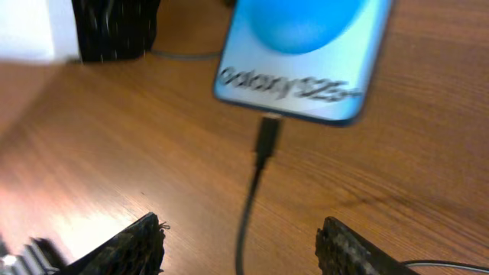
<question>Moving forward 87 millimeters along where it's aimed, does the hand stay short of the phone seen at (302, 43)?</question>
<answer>no</answer>
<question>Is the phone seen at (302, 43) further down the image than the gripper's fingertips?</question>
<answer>No.</answer>
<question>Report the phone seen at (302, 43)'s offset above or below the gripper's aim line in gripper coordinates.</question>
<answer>It's 63 millimeters up.</answer>
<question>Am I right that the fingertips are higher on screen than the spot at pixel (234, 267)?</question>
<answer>Yes.</answer>
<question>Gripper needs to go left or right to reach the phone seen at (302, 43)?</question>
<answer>I'd say right.</answer>
